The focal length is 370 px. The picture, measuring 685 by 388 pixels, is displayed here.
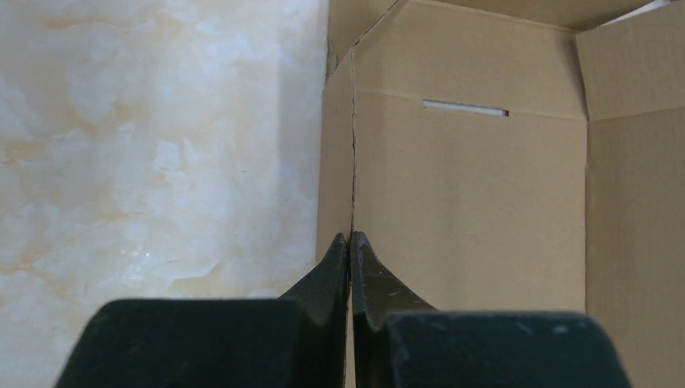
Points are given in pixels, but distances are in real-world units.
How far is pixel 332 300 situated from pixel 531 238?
19.4cm

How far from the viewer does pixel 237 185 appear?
208 millimetres

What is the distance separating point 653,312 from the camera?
21.0 cm

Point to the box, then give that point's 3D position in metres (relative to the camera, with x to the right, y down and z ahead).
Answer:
(469,202), at (0.079, 0.005, 0.224)

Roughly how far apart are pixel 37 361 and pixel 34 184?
0.298 ft

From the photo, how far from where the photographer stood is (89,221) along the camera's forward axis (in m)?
0.196

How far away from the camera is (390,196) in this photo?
21.3 cm

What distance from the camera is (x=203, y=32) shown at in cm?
21.2

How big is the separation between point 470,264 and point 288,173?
123mm

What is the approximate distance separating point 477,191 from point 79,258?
22.8 centimetres

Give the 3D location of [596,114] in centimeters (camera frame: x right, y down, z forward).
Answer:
(17.1, -5.4, 23.8)

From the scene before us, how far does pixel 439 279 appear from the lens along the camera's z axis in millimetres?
217

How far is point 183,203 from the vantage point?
20.4 centimetres

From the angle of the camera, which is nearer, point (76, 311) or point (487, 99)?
point (76, 311)

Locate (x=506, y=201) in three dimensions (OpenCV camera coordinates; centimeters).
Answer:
(10.5, 0.5, 22.9)

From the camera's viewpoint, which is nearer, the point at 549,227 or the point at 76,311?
the point at 76,311

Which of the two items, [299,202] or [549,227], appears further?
[549,227]

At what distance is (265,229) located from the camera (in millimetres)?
209
